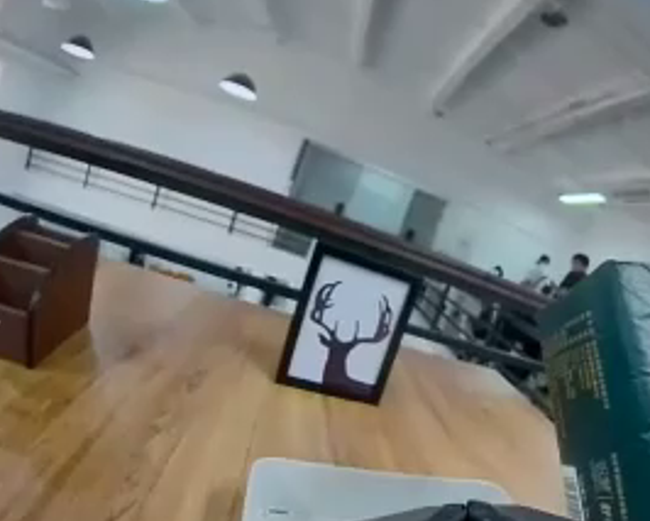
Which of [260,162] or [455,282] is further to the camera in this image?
[260,162]

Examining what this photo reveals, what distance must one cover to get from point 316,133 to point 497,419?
18.234 feet

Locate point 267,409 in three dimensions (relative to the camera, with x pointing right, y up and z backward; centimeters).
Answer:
(-7.5, -17.4, -43.6)

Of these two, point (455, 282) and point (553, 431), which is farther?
point (455, 282)

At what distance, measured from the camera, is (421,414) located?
0.519m

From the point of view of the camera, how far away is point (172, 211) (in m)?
5.908

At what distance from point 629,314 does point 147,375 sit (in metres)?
0.477

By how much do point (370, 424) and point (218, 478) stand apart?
221 mm

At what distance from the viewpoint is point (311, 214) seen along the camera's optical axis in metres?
0.977

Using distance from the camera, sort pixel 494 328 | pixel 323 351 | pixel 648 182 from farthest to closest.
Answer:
pixel 648 182, pixel 494 328, pixel 323 351

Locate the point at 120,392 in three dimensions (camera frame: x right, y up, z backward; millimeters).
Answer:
(-223, -130, -386)

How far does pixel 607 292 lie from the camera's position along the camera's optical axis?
0.138 meters

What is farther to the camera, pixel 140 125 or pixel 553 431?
pixel 140 125

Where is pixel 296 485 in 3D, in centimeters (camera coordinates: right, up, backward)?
(-3.0, -16.8, -26.1)

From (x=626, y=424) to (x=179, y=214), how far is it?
6313 mm

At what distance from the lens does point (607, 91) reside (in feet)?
10.330

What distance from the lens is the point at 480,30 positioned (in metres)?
3.576

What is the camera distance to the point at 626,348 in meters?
0.124

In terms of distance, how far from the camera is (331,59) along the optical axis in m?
5.442

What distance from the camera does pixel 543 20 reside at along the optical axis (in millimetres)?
2137

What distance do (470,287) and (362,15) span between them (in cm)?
441.5

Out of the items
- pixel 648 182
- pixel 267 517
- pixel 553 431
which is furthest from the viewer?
pixel 648 182

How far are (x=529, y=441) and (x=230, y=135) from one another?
19.295 ft
